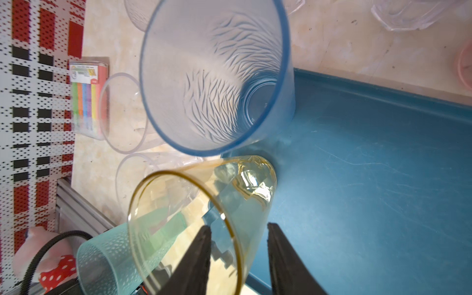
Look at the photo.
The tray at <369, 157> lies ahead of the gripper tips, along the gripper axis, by 0.087 m.
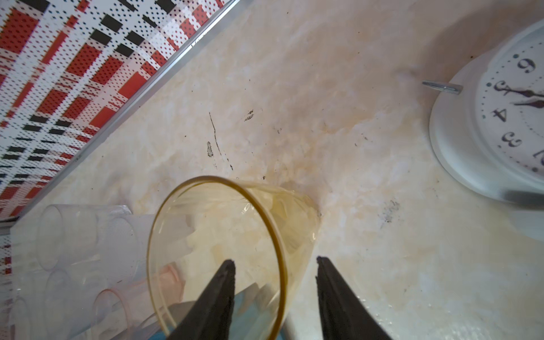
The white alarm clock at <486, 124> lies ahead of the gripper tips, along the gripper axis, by 0.062 m.
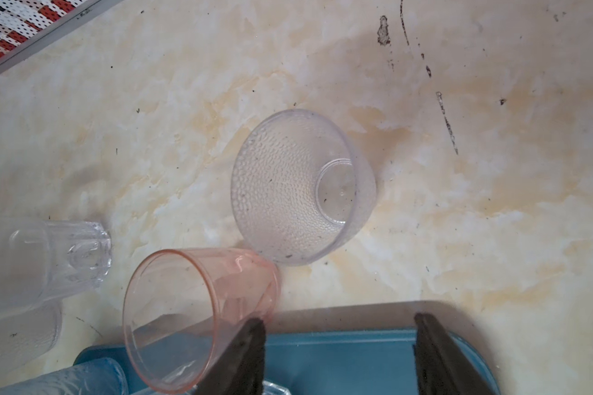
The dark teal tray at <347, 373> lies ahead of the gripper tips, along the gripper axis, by 0.066 m.
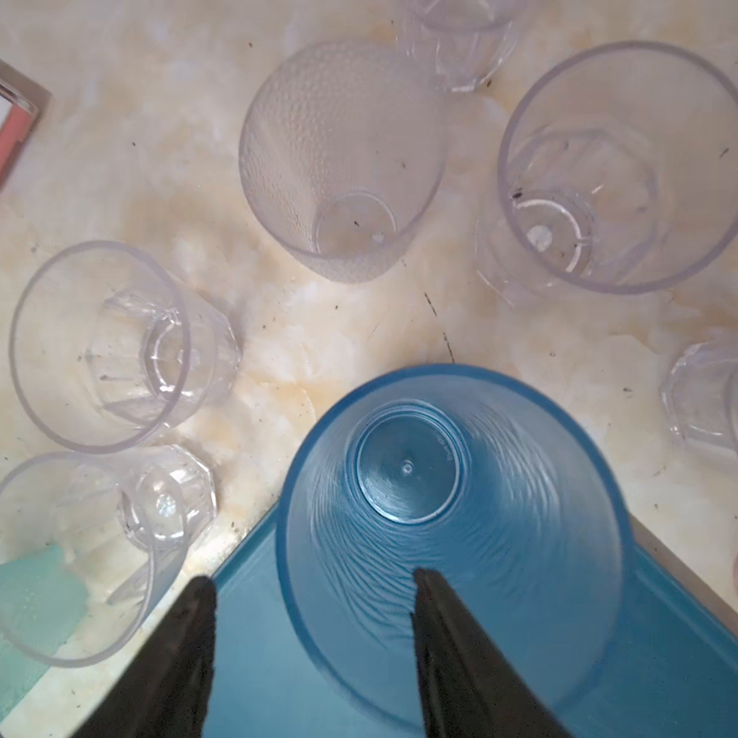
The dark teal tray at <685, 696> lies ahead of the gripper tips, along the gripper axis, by 0.061 m.
